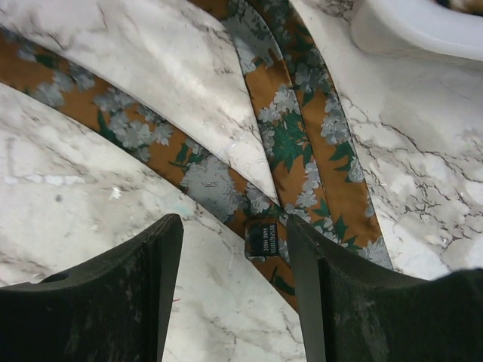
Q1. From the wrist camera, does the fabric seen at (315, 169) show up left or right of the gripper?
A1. right

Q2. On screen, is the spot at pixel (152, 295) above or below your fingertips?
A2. below

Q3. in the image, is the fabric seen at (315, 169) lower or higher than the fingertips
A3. higher

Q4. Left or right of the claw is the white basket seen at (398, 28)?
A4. right

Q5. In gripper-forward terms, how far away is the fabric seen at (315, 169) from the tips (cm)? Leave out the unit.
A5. 5.3

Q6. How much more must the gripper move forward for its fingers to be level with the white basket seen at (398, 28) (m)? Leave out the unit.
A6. 0.020

